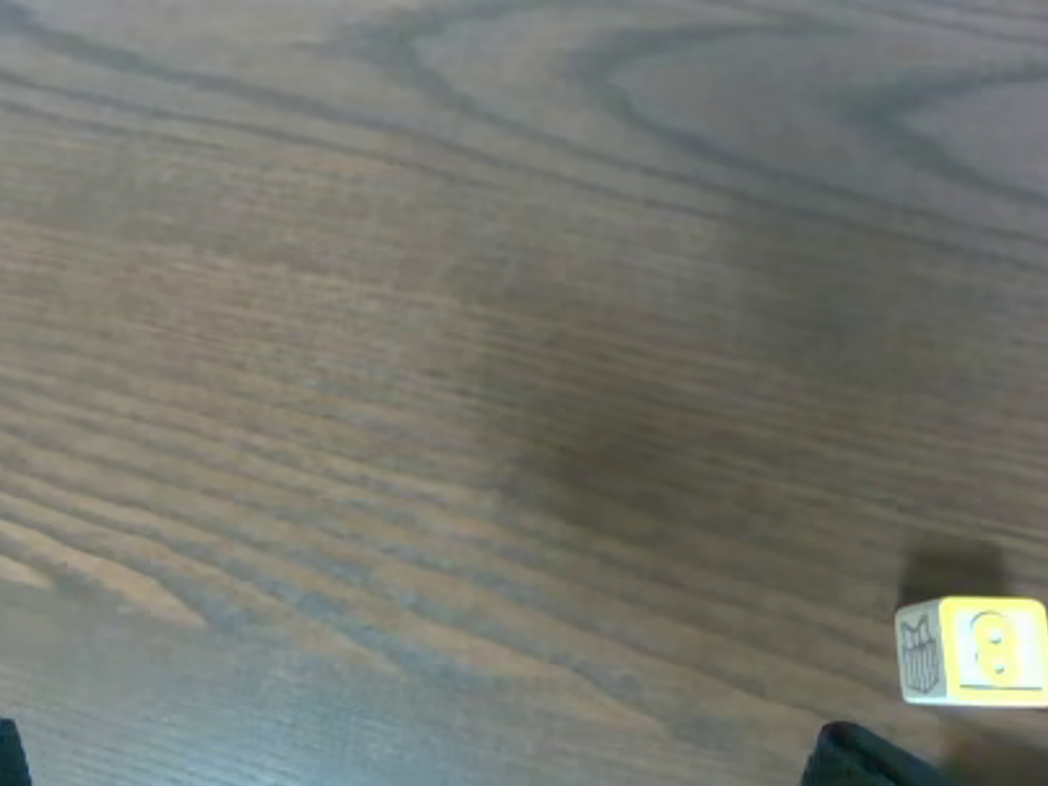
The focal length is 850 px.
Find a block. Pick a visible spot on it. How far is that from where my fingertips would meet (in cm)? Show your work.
Where the fingertips would meet: at (397, 766), depth ≈ 9.5 cm
Block: at (974, 639), depth ≈ 24.1 cm
Forward = object depth − fingertip depth = 24.1 − 9.5 = 14.6 cm
Right of the fingertips ≈ 16.5 cm
Down from the fingertips ≈ 1.6 cm
Distance = √(forward² + right² + down²) = √(14.6² + 16.5² + 1.6²) = 22.1 cm
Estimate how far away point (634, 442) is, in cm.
29.9
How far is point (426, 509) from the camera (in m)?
0.300
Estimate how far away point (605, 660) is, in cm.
28.0
